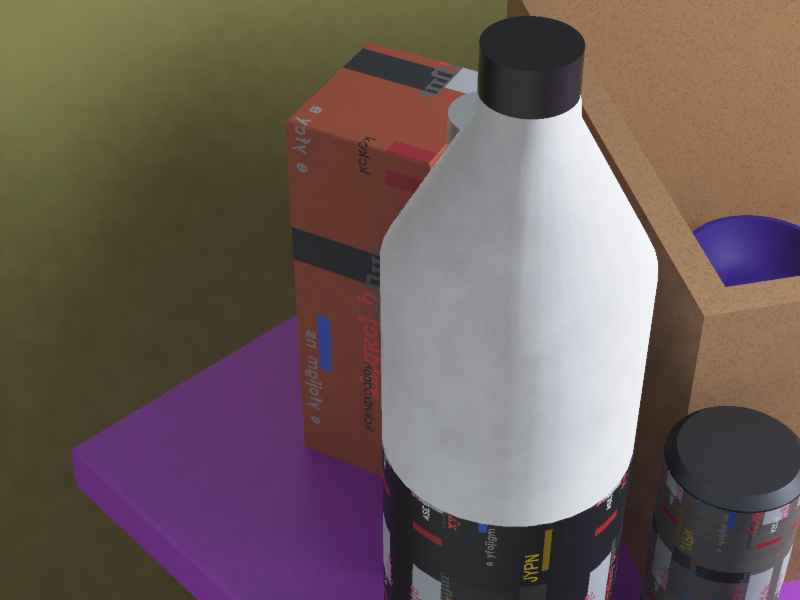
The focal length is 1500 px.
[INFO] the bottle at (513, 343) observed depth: 442 mm
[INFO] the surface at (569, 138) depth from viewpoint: 433 mm
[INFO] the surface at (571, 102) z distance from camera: 426 mm
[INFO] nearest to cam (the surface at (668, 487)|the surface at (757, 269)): The surface at (668, 487)
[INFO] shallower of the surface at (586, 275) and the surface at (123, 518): The surface at (586, 275)
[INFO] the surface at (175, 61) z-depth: 902 mm
